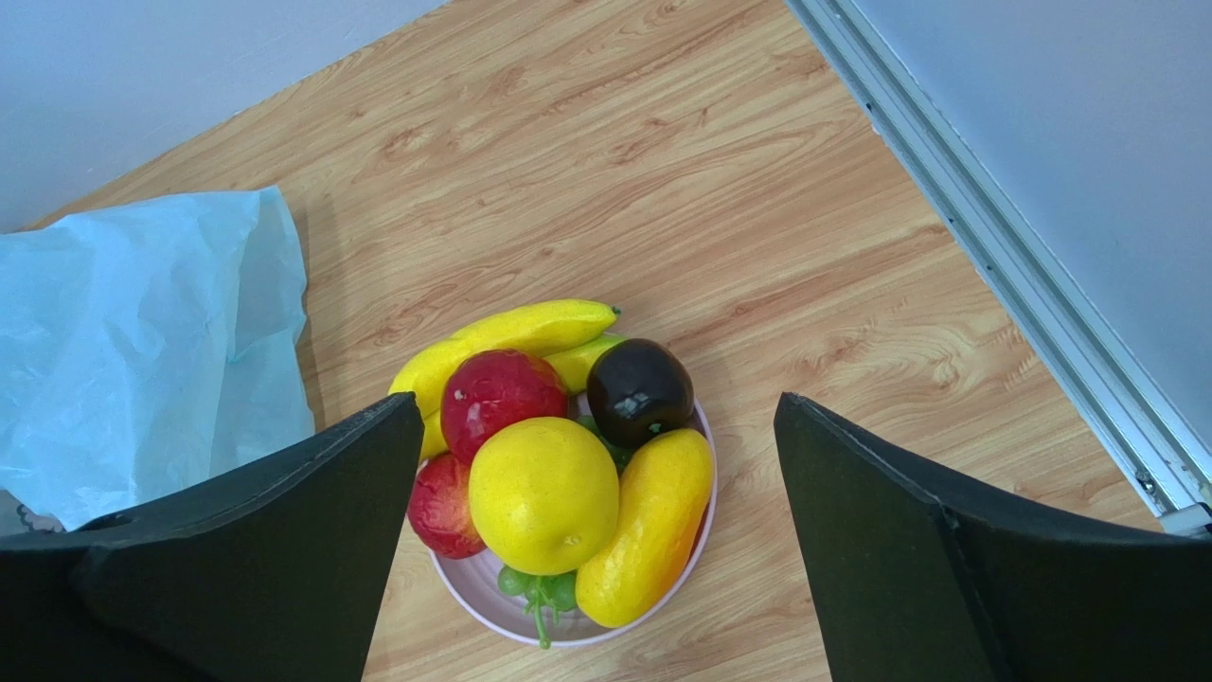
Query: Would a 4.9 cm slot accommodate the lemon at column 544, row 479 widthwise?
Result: No
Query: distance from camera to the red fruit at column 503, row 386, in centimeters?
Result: The camera is 33.9 cm from the red fruit at column 503, row 386.
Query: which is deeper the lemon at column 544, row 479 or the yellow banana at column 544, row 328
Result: It's the yellow banana.
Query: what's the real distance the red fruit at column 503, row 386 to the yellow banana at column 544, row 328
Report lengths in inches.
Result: It comes to 2.6 in.
